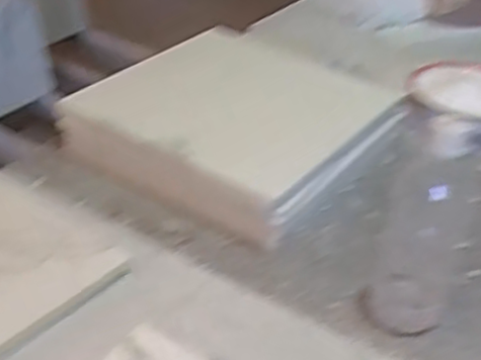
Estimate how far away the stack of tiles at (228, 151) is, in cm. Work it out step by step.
Edge pixels: (56, 110), (399, 94)
Real span ~ 41.9 cm
Span in the image = sqrt((399 - 56)**2 + (110 - 94)**2) = 343 px
Focal length ~ 710 px
Distance = focal length * real span / span in the image = 710 * 41.9 / 343 = 86.7 cm
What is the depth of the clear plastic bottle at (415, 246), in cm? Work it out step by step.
Edge pixels: (440, 159), (394, 335)
Real span ~ 19.1 cm
Span in the image = sqrt((440 - 394)**2 + (335 - 159)**2) = 182 px
Distance = focal length * real span / span in the image = 710 * 19.1 / 182 = 74.5 cm
